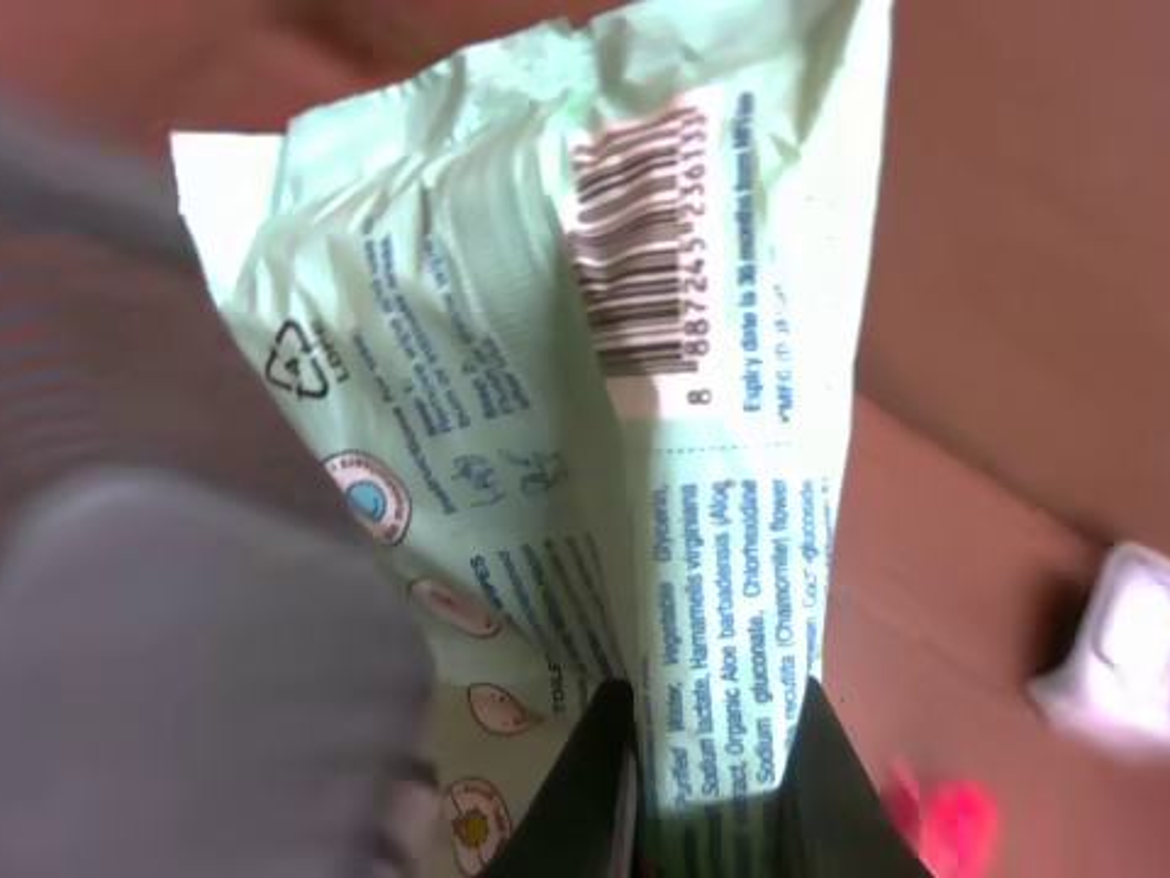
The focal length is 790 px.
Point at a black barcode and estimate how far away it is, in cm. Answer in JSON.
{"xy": [627, 228], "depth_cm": 7.0}
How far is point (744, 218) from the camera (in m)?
0.067
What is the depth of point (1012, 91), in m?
0.427
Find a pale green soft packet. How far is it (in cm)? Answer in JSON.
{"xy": [405, 218], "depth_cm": 8.4}
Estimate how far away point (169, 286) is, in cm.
47.8
